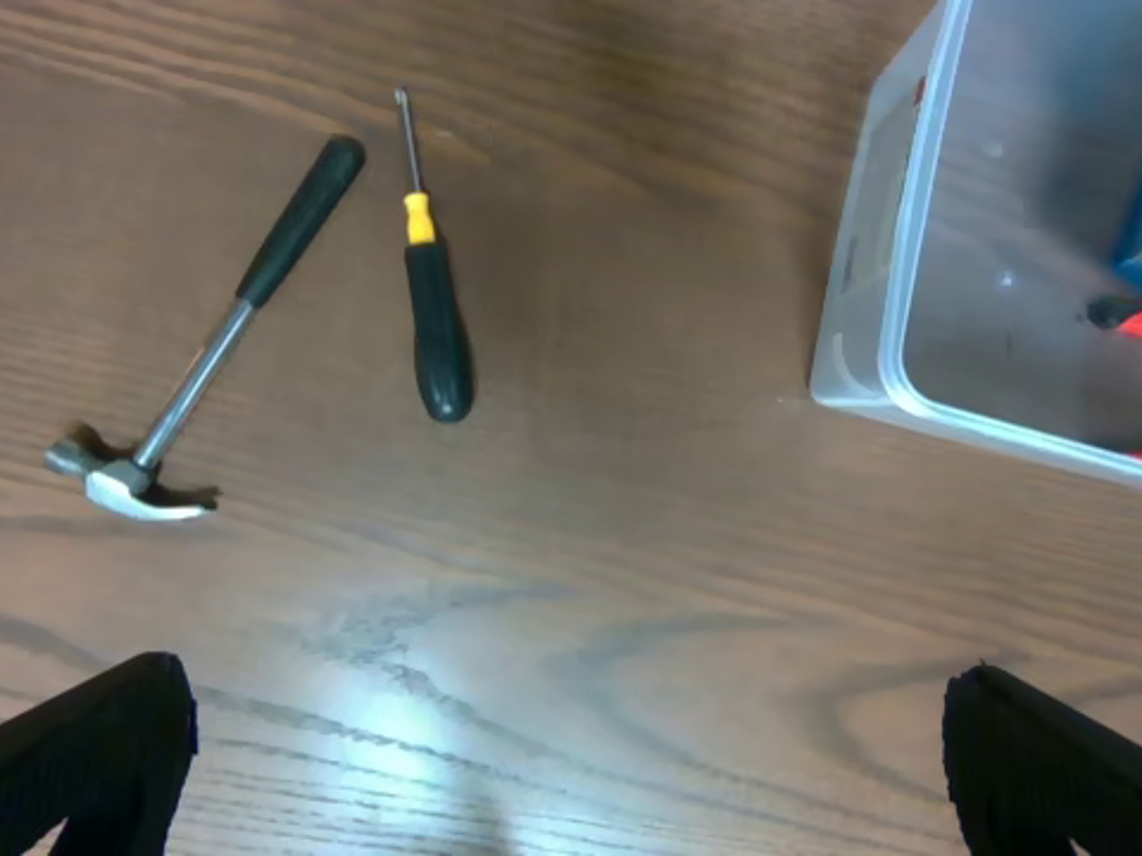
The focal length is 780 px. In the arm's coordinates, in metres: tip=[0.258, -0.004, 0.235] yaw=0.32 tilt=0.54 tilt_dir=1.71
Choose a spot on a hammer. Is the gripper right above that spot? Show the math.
Hammer: pixel (296, 224)
Spot straight below the gripper: (506, 547)
Error right in the image: about -0.094 m
Error up in the image: about 0.137 m
Image right, in the arm's axes = (cos(yaw), sin(yaw)) = (cos(0.32), sin(0.32)) = (0.949, 0.315)
Image up, in the arm's axes = (-sin(yaw), cos(yaw)) = (-0.315, 0.949)
Move = error right * image right + error up * image up = -0.094 * (0.949, 0.315) + 0.137 * (-0.315, 0.949) = (-0.132, 0.100) m
New position = tip + move = (0.258, -0.004) + (-0.132, 0.100) = (0.126, 0.096) m
Distance to move = sqrt((-0.132)^2 + 0.100^2) = 0.166 m
Lined up (within 0.02 m)? 0.166 >= 0.02, so no
